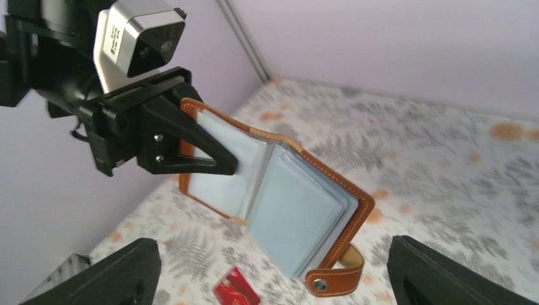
How deep is the red card relative to the fingertips, in the gripper's pointing direction in cm?
22.7
How far apart sideways are the gripper tips and the card holder at pixel <302, 209>, and in what direction in cm? Count right as positive.
1.8
how much do we shift the wrist sideways to center the fingers on the red card
Measure in cm. Positive means right.
-6.6
How much farther forward along the approach axis is the card holder at pixel <302, 209> than the fingertips in cm?
8.4
on the wrist cam picture how far up or down is the red card from where the fingers aim
Measure in cm. Count up as positive.
-31.6
